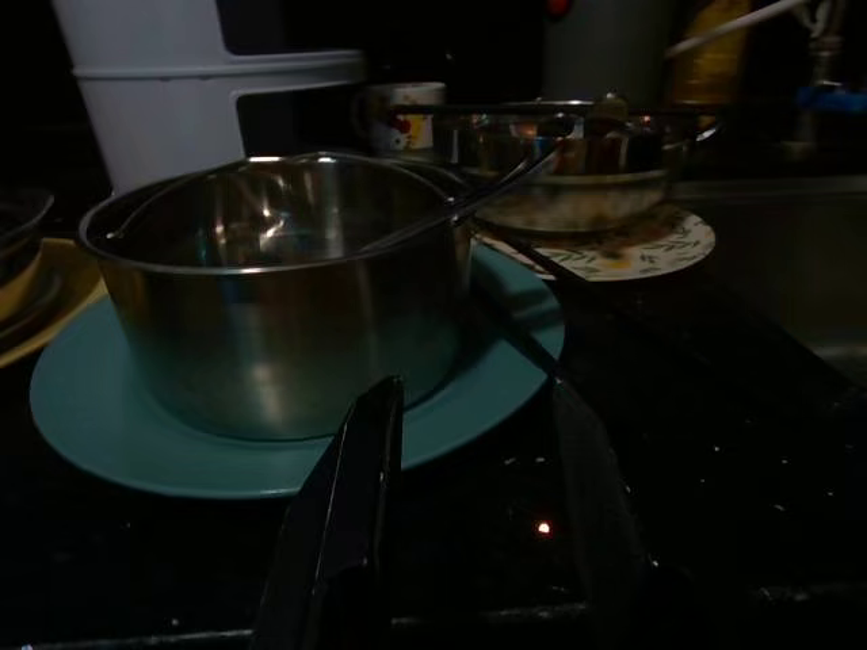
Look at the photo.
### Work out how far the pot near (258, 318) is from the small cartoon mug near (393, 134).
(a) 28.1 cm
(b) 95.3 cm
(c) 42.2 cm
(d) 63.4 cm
(c)

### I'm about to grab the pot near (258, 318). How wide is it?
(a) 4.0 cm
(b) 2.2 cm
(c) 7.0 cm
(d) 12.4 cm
(d)

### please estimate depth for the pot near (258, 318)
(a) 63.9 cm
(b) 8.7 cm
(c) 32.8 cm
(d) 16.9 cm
(d)

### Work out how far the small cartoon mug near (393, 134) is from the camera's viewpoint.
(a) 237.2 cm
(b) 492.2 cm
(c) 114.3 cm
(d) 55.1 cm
(d)

